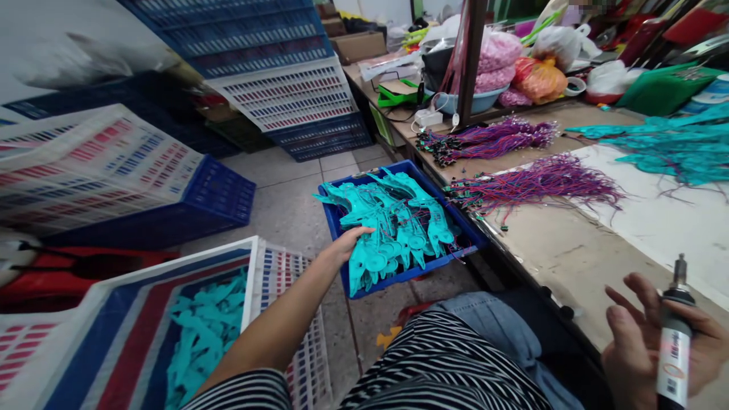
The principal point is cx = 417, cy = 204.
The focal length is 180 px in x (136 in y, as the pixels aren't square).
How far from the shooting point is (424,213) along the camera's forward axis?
526mm

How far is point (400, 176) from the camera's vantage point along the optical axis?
24.71 inches

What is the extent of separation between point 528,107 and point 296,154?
184.8 centimetres

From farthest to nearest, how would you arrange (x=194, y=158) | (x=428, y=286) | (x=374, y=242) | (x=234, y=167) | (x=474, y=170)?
(x=234, y=167)
(x=194, y=158)
(x=428, y=286)
(x=474, y=170)
(x=374, y=242)

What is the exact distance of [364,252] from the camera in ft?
1.236

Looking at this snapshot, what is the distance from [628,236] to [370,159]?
65.21 inches

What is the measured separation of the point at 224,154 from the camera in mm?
1807

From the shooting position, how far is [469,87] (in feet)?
1.731

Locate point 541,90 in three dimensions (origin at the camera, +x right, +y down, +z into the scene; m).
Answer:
(0.407, -0.495, 0.592)

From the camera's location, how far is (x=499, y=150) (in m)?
0.519

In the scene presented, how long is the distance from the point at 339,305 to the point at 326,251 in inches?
33.97

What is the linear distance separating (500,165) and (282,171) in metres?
2.013

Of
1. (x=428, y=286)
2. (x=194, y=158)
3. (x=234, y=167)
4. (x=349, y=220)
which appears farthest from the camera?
(x=234, y=167)

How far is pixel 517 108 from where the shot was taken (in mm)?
673

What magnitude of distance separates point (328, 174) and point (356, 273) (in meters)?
1.514

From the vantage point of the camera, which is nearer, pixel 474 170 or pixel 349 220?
pixel 349 220

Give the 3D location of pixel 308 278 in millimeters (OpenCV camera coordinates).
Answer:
(-185, 165, 309)

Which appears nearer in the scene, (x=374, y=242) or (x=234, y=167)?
(x=374, y=242)

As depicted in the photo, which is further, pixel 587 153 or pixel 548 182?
pixel 587 153

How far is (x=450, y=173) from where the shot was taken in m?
0.506

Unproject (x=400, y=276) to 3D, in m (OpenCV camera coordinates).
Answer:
(-0.039, 0.215, 0.413)

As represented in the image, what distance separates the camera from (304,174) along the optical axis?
1605 millimetres

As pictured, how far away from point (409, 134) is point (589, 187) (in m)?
0.565
